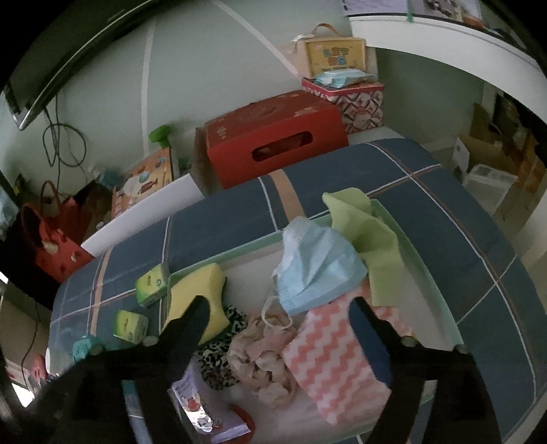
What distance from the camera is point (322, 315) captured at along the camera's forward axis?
0.174m

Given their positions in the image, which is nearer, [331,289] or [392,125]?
[331,289]

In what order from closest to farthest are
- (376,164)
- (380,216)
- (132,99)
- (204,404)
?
(204,404) < (380,216) < (376,164) < (132,99)

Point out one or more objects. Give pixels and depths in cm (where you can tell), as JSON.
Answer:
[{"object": "crumpled blue face mask", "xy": [318, 263], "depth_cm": 16.6}, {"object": "leopard-print cloth", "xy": [219, 362], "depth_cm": 17.5}, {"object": "green cloth", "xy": [369, 232], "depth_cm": 20.1}, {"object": "pink-and-white zigzag cloth", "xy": [328, 362], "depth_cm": 15.3}, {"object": "yellow sponge", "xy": [197, 290]}, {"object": "wrinkled beige cloth", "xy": [263, 355], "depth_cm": 17.3}]

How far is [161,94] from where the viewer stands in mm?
461

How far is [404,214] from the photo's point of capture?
254 millimetres

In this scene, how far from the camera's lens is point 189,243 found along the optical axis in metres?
0.333

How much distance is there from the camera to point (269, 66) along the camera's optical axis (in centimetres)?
49.7

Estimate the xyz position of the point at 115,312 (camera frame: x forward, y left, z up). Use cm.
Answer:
(28.4, 29.5, -13.3)

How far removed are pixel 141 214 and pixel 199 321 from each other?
0.433 metres

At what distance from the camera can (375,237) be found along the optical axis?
0.638 feet

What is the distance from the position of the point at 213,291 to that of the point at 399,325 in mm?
192

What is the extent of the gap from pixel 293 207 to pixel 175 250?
0.211 meters

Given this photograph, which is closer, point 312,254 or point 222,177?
point 312,254

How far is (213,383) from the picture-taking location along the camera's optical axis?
0.565ft

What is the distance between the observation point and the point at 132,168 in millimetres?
598

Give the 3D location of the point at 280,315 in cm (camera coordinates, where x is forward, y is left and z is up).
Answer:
(21.7, -0.4, -8.1)

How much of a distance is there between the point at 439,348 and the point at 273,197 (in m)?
0.322
